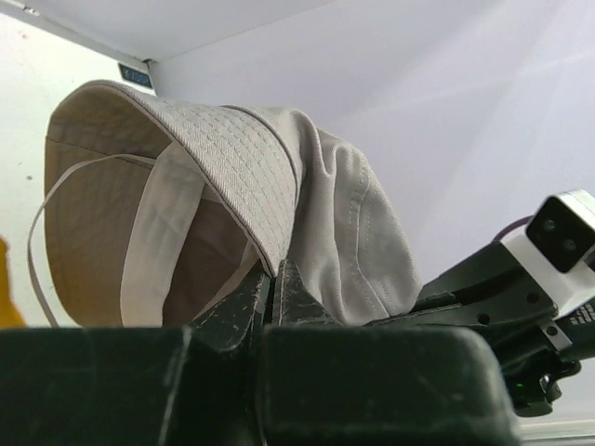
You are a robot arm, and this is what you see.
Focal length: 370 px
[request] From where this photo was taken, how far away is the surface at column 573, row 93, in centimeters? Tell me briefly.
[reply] The surface at column 573, row 93 lies at roughly 70.4 cm from the camera.
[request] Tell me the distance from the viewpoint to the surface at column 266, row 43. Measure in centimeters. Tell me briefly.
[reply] From the viewpoint of this photo, the surface at column 266, row 43 is 81.1 cm away.
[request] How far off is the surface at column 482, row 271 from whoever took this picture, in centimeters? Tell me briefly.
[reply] The range from the camera to the surface at column 482, row 271 is 24.5 cm.
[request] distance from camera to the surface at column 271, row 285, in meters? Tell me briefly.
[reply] The distance from the camera to the surface at column 271, row 285 is 0.115 m.
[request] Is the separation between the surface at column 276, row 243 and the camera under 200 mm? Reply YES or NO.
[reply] YES
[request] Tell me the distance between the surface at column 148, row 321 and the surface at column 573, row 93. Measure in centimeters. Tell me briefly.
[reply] Straight-line distance, the surface at column 148, row 321 to the surface at column 573, row 93: 87.0 cm.
